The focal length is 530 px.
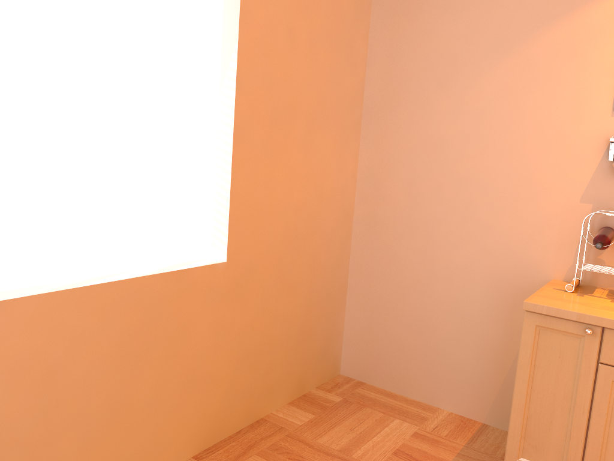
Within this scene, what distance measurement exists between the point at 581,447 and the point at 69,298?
2.05m

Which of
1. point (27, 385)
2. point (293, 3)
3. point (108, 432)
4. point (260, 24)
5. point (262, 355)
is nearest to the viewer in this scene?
point (27, 385)

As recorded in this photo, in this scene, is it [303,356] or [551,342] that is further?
[303,356]

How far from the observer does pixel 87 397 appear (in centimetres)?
195

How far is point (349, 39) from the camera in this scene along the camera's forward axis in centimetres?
305

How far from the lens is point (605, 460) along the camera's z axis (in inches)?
83.0

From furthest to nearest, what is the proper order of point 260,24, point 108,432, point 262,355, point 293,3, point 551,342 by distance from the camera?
point 262,355, point 293,3, point 260,24, point 551,342, point 108,432

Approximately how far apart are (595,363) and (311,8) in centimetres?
209

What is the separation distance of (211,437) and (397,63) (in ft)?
7.47

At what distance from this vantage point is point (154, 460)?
2.26m

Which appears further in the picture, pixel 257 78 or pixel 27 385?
pixel 257 78

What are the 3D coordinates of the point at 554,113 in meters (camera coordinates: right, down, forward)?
(1.24, -0.59, 2.66)

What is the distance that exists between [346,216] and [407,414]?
47.5 inches

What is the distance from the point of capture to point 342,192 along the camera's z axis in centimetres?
322

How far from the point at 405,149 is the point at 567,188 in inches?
35.8

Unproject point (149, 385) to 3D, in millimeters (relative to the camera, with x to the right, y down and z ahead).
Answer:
(-646, 634, 2183)

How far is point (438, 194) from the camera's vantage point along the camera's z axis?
304 cm

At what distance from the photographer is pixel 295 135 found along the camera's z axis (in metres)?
2.76

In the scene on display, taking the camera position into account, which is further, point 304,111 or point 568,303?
point 304,111

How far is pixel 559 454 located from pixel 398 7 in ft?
8.04

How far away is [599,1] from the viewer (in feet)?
8.24

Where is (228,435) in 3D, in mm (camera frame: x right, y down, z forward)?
(-392, 1019, 2647)

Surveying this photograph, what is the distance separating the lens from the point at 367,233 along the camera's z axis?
332cm
